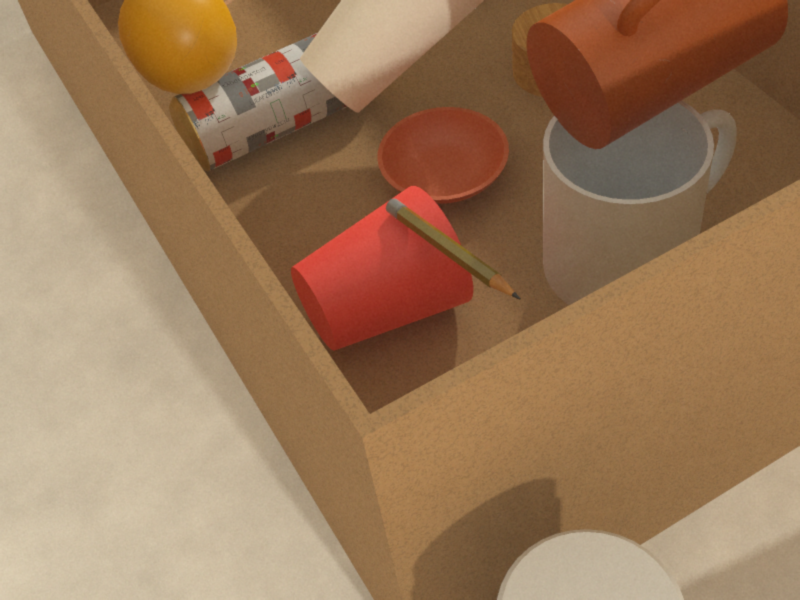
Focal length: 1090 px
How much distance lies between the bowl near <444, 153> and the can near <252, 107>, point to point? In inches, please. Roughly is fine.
Looks like 5 inches.
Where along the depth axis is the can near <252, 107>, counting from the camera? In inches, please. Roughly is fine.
Approximately 28 inches.
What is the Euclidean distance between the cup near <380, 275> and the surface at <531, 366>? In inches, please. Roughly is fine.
9 inches or so.
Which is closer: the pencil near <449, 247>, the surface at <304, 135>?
The pencil near <449, 247> is nearer.
